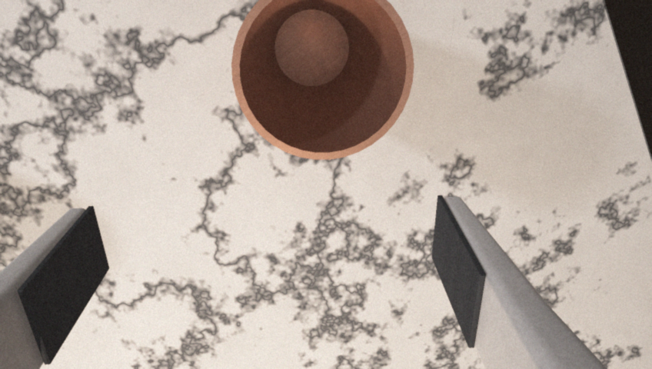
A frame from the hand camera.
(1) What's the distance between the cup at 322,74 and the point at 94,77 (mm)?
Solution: 132
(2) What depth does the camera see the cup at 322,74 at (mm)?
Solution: 283
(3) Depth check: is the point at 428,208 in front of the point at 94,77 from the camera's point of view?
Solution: no
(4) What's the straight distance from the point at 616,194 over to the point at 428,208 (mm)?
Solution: 130
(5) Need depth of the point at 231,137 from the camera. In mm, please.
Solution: 297
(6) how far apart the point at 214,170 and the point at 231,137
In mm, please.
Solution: 24
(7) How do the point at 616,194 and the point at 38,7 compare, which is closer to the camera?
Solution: point at 38,7
